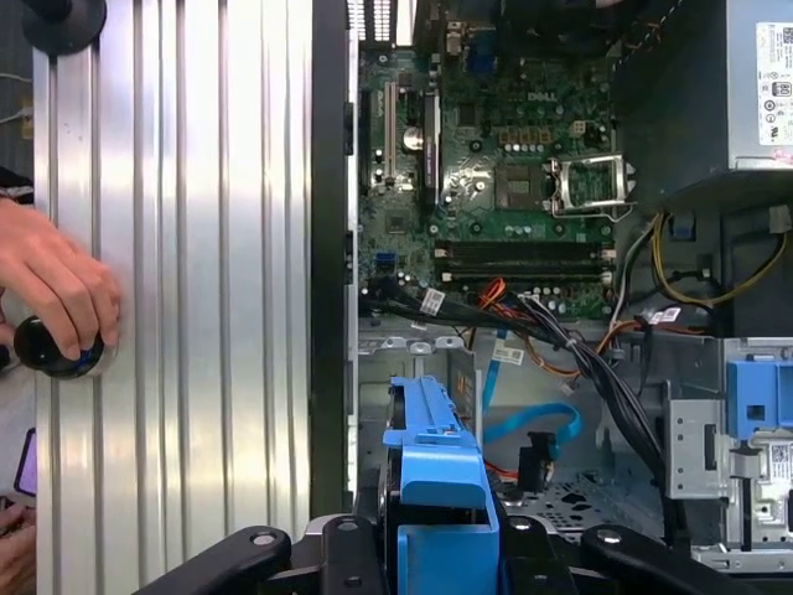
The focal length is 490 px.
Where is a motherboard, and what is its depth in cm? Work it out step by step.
Location: (466, 129)
Edges: (485, 283), (488, 30)
Size in the image = sqrt((488 - 485)^2 + (283 - 30)^2) = 253 px
Actual size: about 21.3 cm
Depth = focal length * actual size / size in the image = 490 * 21.3 / 253 = 41.3 cm
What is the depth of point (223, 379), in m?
0.457
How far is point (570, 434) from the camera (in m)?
0.275
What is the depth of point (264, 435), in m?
0.455
